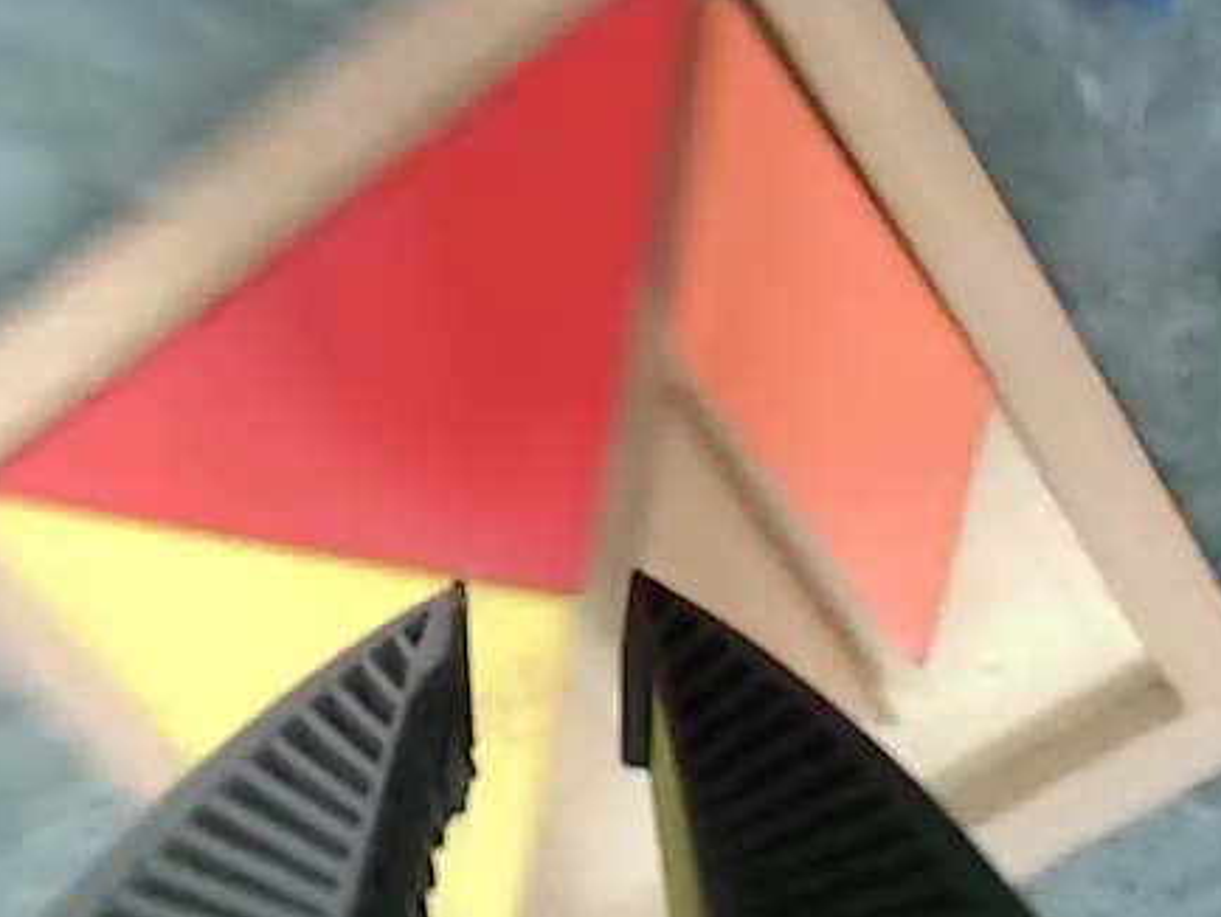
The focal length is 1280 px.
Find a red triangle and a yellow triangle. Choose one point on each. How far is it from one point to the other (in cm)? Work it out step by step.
Red triangle: at (403, 395), depth ≈ 13.4 cm
Yellow triangle: at (203, 623), depth ≈ 14.4 cm
Gap in the image plane ≈ 3.5 cm
Depth gap = 14.4 - 13.4 = 1.0 cm
Total distance = √(gap in the image plane² + depth gap²) = √(3.5² + 1.0²) = 3.6 cm
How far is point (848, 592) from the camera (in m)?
0.144
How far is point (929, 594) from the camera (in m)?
0.145
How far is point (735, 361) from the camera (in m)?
0.132
